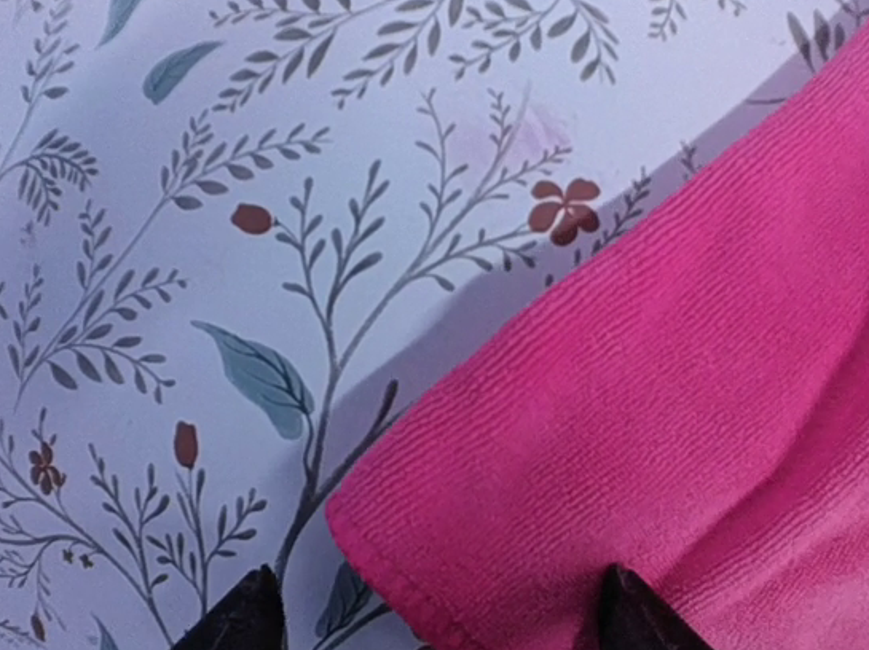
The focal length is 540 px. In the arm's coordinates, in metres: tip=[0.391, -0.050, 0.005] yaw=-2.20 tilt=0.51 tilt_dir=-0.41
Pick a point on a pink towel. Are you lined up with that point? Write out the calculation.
Pink towel: pixel (718, 416)
Where the gripper would land: (440, 600)
Gap right in the image ≈ 0.051 m
Gap up in the image ≈ 0.035 m
Image right, in the arm's axes = (cos(yaw), sin(yaw)) = (cos(-2.20), sin(-2.20)) = (-0.589, -0.808)
Image up, in the arm's axes = (-sin(yaw), cos(yaw)) = (0.808, -0.589)
Move = gap right * image right + gap up * image up = 0.051 * (-0.589, -0.808) + 0.035 * (0.808, -0.589) = (-0.002, -0.062) m
Goal = tip + move = (0.391, -0.050) + (-0.002, -0.062) = (0.389, -0.112) m
Length of the move = sqrt((-0.002)^2 + (-0.062)^2) = 0.062 m
Lined up (within 0.02 m)? 0.062 >= 0.02, so no
